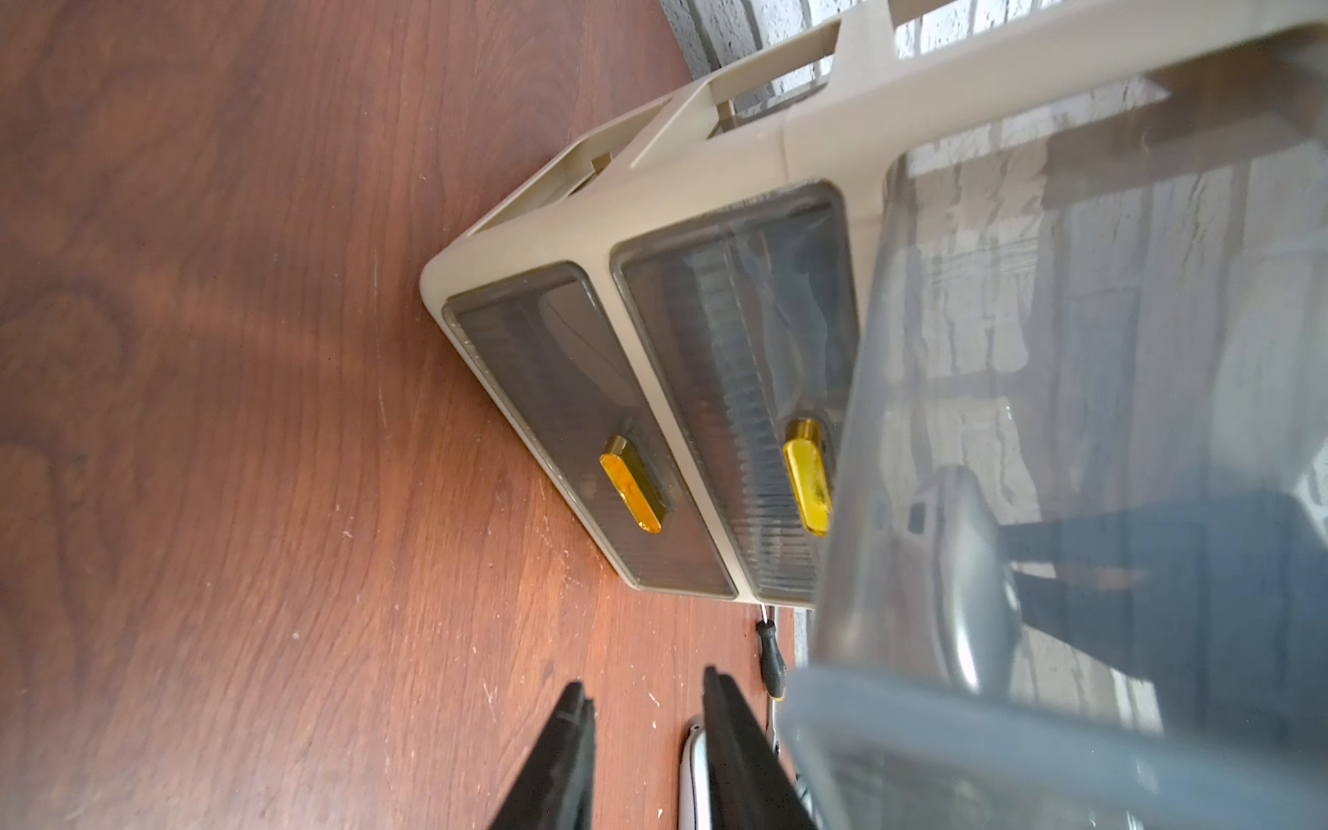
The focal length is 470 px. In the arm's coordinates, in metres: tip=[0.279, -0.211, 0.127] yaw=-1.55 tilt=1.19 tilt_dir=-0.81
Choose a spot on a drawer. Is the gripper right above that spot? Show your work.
Drawer: at (532, 330)
Where the gripper would land: (340, 634)
Gap right in the picture: about 0.021 m
Gap up in the picture: about 0.093 m
Picture right, in the arm's axes = (cos(yaw), sin(yaw)) = (cos(-1.55), sin(-1.55)) = (0.021, -1.000)
Picture up, in the arm's axes = (-sin(yaw), cos(yaw)) = (1.000, 0.021)
Move = gap right * picture right + gap up * picture up = 0.021 * (0.021, -1.000) + 0.093 * (1.000, 0.021) = (0.093, -0.019) m
New position = tip + move = (0.279, -0.211) + (0.093, -0.019) = (0.372, -0.230) m
Distance to move = sqrt(0.093^2 + (-0.019)^2) = 0.095 m
Lined up (within 0.02 m)? 0.095 >= 0.02, so no
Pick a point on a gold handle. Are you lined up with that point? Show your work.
Gold handle: at (620, 459)
Where the gripper would land: (340, 634)
Gap right in the picture: about 0.063 m
Gap up in the picture: about 0.056 m
Picture right, in the arm's axes = (cos(yaw), sin(yaw)) = (cos(-1.55), sin(-1.55)) = (0.021, -1.000)
Picture up, in the arm's axes = (-sin(yaw), cos(yaw)) = (1.000, 0.021)
Move = gap right * picture right + gap up * picture up = 0.063 * (0.021, -1.000) + 0.056 * (1.000, 0.021) = (0.057, -0.062) m
New position = tip + move = (0.279, -0.211) + (0.057, -0.062) = (0.336, -0.273) m
Distance to move = sqrt(0.057^2 + (-0.062)^2) = 0.084 m
Lined up (within 0.02 m)? 0.084 >= 0.02, so no
